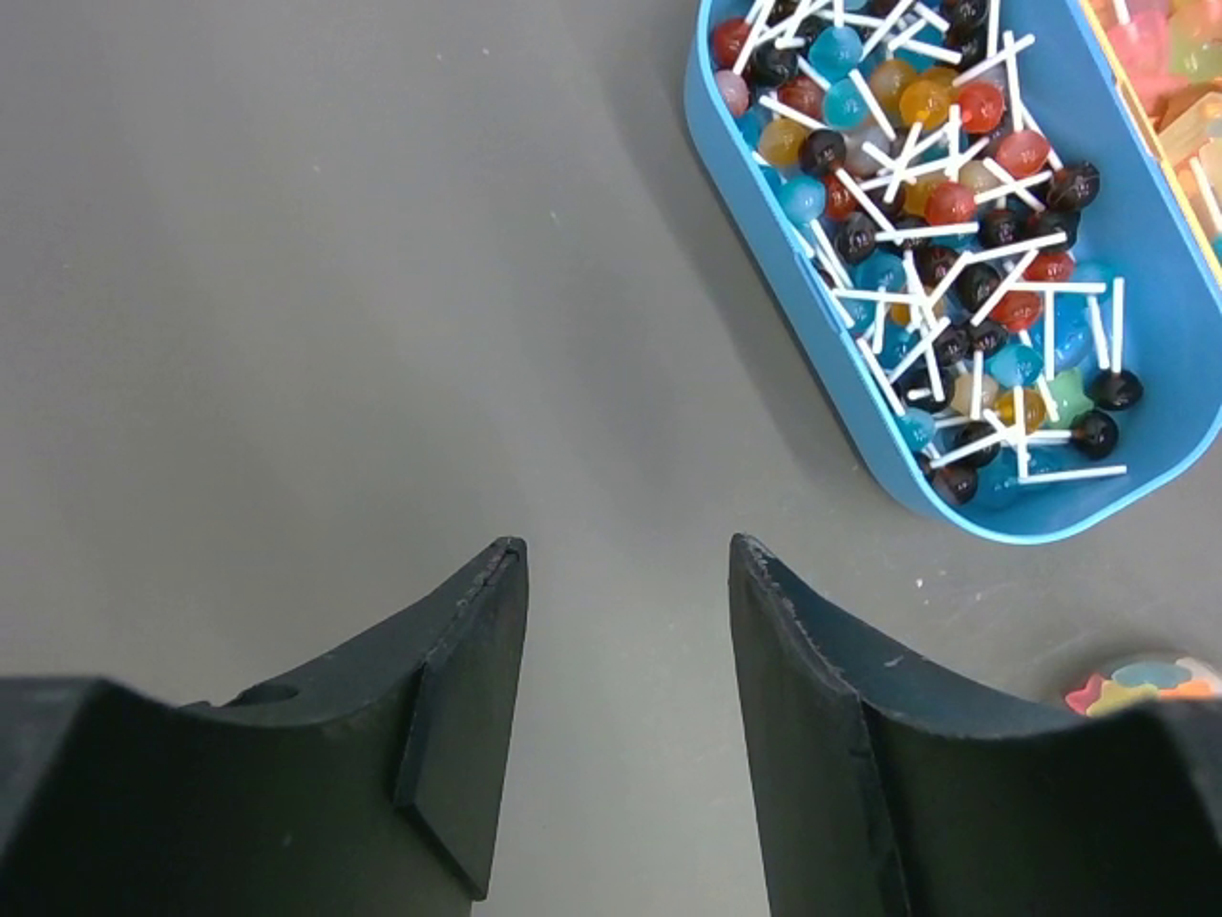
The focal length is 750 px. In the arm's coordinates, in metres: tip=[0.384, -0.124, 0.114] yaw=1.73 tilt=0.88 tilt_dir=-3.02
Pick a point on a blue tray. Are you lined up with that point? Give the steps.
Blue tray: at (1135, 228)
Spot straight below the gripper: (615, 522)
Error right in the picture ≈ 0.153 m
Error up in the picture ≈ 0.088 m
Picture right, in the arm's axes = (cos(yaw), sin(yaw)) = (cos(1.73), sin(1.73)) = (-0.159, 0.987)
Picture up, in the arm's axes = (-sin(yaw), cos(yaw)) = (-0.987, -0.159)
Move = error right * picture right + error up * picture up = 0.153 * (-0.159, 0.987) + 0.088 * (-0.987, -0.159) = (-0.111, 0.137) m
Target = tip + move = (0.384, -0.124) + (-0.111, 0.137) = (0.273, 0.013) m
Distance to move = sqrt((-0.111)^2 + 0.137^2) = 0.176 m
Lined up (within 0.02 m)? 0.176 >= 0.02, so no
